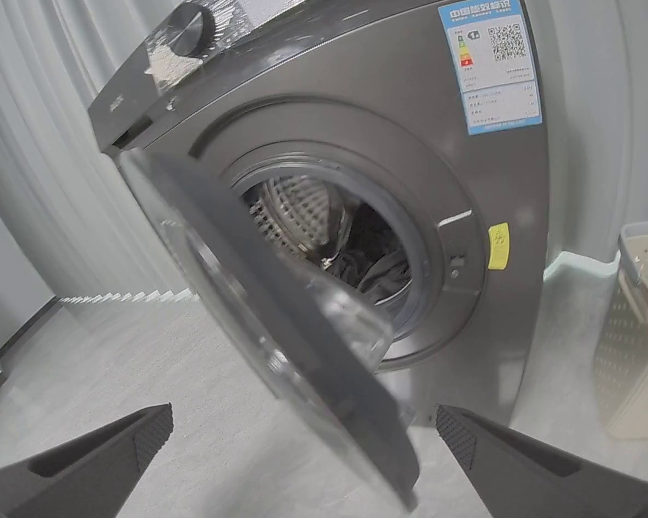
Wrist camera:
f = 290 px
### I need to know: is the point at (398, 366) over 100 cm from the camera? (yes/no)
No

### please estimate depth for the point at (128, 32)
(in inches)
Around 28.6 in

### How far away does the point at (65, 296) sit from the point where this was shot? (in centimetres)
Around 256.9 cm

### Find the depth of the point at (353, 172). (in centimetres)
Around 29.2 cm

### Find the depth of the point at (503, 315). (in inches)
Around 12.6 in

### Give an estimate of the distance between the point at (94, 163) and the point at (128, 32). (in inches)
Around 27.7 in

